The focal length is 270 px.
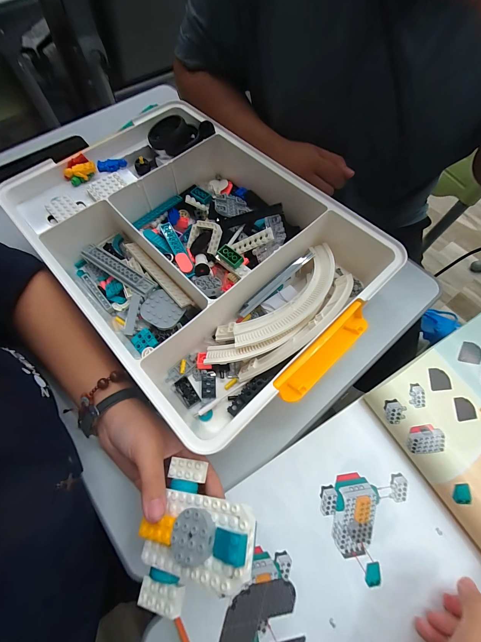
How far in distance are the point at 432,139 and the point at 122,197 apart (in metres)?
0.445

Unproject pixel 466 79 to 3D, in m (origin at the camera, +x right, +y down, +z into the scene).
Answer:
(0.287, -0.308, 0.349)

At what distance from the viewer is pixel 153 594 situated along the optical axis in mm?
197

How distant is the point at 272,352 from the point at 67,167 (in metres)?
0.375

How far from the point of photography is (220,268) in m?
0.365

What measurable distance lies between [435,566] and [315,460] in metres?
0.128

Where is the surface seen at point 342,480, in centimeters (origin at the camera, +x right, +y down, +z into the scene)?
(10.1, 15.7, 27.5)

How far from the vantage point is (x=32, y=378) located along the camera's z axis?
0.244 m

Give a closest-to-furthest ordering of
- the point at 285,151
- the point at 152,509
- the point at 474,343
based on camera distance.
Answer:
the point at 152,509 < the point at 474,343 < the point at 285,151

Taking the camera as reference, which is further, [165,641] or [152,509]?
[165,641]

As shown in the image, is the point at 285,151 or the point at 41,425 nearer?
the point at 41,425

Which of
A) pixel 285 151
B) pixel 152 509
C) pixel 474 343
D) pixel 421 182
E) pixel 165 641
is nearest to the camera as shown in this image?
pixel 152 509

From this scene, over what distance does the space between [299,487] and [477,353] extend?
269mm

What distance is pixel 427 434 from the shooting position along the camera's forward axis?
0.885ft

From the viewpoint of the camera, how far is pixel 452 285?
1197 mm

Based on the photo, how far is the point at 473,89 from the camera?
348mm

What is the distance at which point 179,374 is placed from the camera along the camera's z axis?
0.311 m

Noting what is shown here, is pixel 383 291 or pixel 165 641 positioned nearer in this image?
pixel 165 641

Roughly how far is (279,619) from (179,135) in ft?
1.822

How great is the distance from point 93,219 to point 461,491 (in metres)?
0.498

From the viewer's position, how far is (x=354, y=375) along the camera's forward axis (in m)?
0.329

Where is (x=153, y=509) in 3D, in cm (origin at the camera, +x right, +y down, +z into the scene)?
(-6.4, 13.8, 20.3)

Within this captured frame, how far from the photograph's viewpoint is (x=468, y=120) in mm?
362
